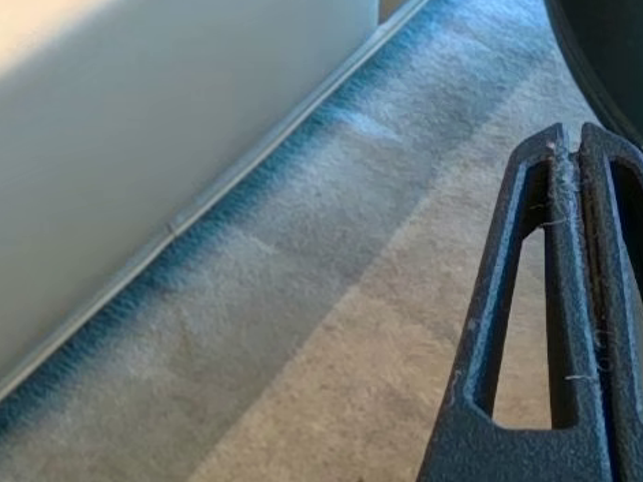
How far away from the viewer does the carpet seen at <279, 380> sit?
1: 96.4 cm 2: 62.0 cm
1
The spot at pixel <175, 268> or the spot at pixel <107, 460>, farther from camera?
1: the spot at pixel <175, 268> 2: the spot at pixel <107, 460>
1
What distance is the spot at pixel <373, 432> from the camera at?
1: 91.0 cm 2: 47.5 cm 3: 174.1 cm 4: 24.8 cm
1
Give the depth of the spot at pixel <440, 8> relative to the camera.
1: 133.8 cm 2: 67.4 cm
1
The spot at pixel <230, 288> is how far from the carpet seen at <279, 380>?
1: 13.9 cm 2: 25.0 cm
1
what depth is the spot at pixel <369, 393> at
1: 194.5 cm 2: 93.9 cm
2
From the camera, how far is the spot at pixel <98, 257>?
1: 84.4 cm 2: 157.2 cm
1
